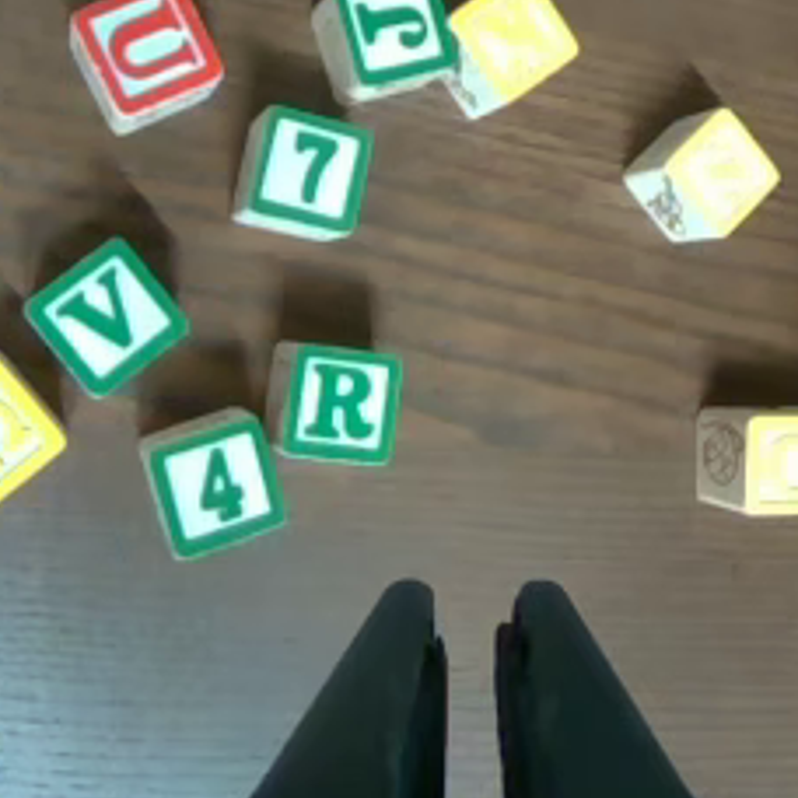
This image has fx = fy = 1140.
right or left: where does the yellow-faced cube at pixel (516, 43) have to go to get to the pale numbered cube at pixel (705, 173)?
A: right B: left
A: right

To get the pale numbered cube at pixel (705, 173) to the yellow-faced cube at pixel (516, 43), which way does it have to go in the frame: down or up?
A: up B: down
A: up

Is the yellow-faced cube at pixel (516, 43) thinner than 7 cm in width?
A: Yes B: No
A: Yes

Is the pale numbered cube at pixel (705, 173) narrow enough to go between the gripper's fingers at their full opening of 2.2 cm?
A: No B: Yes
A: No

